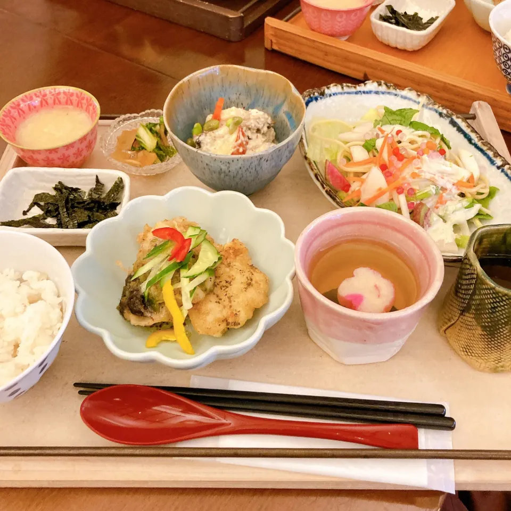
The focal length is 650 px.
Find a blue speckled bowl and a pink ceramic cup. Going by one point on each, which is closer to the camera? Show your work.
Blue speckled bowl: pixel (240, 96), depth ≈ 52.6 cm
Pink ceramic cup: pixel (356, 324), depth ≈ 37.4 cm
Comparison: 37.4 < 52.6
Closer to the camera: pink ceramic cup
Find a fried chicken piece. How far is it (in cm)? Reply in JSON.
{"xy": [156, 297], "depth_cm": 41.8}
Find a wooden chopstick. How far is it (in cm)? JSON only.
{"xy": [320, 411], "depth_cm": 39.4}
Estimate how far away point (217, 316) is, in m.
0.413
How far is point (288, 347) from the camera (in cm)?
43.1
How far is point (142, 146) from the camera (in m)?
0.541
